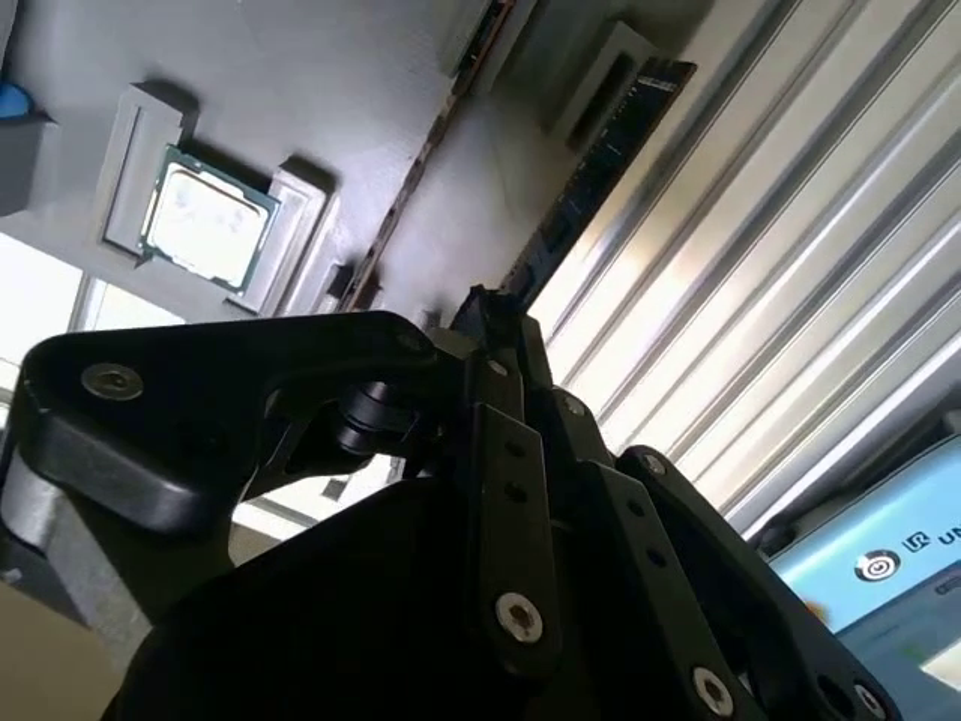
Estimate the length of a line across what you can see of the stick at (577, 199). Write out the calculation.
True size ≈ 7.0 cm
Edge pixels: (512, 295), (673, 60)
Apparent size = sqrt((673 - 512)^2 + (295 - 60)^2) = 285 px
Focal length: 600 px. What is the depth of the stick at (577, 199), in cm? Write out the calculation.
Distance = focal length * true size / apparent size = 600 * 7.0 / 285 = 14.7 cm
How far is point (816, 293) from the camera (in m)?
0.220
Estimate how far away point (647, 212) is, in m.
0.207
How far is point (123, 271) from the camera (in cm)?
20.8
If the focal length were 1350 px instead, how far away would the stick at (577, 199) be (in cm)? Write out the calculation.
Distance = focal length * true size / apparent size = 1350 * 7.0 / 285 = 33.2 cm
